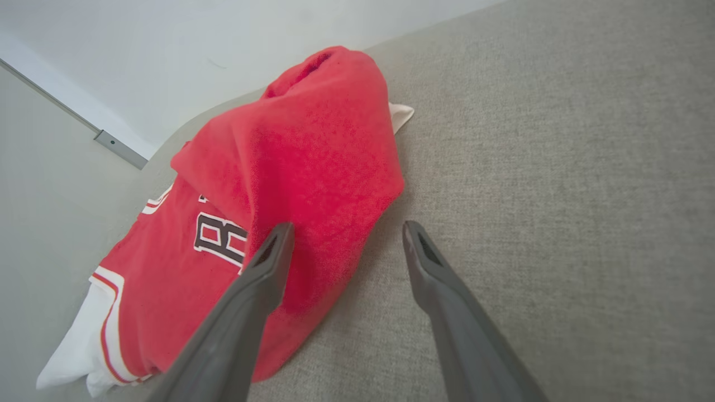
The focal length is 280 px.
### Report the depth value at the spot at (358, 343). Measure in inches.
About 4.4 in from the camera.

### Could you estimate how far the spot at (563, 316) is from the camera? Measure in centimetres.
It's about 8.4 cm away.

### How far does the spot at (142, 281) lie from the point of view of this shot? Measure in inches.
Roughly 7.2 in from the viewpoint.

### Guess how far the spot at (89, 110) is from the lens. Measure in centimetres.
Roughly 80.9 cm.

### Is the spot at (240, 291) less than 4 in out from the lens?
yes

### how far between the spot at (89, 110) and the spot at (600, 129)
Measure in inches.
I'd say 47.8 in.

